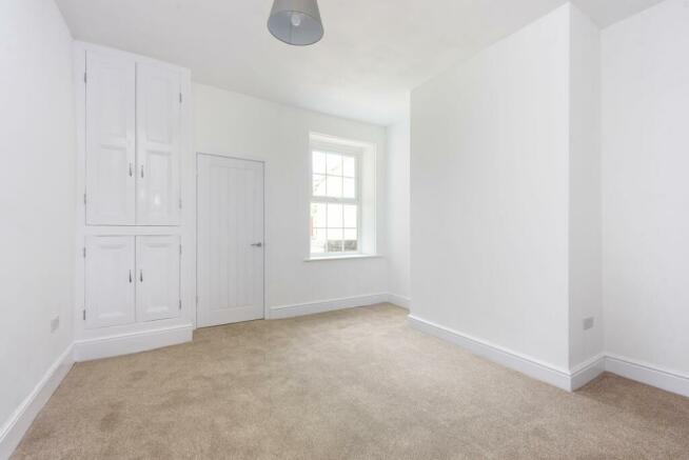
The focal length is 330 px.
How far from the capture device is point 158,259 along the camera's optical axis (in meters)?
3.27

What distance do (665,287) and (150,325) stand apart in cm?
432

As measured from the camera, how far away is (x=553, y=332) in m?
2.48

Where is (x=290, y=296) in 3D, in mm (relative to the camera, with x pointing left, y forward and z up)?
(723, 4383, -884)

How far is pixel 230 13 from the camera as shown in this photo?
2533 millimetres

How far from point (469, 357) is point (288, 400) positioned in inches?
66.6

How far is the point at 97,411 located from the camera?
207cm

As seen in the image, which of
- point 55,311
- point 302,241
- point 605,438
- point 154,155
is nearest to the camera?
point 605,438

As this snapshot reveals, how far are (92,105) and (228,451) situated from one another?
10.1ft

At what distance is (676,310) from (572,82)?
1.79 metres

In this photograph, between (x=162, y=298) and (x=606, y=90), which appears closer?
(x=606, y=90)

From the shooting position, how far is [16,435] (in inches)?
68.6

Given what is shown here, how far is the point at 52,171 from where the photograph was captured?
2350 mm

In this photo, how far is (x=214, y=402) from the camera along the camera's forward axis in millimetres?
2170

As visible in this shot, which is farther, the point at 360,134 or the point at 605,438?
the point at 360,134

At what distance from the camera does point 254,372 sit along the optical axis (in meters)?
2.64

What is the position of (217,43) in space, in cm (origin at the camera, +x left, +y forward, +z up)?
(114, 295, 167)

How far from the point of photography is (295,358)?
2932 millimetres

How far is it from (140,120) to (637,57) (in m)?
4.25

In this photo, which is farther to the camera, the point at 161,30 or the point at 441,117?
the point at 441,117

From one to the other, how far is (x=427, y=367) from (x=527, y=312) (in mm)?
930

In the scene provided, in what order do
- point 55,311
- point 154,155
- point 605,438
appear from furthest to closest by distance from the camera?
point 154,155 > point 55,311 > point 605,438

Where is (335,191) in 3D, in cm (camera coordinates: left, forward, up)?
(14, 502, 60)
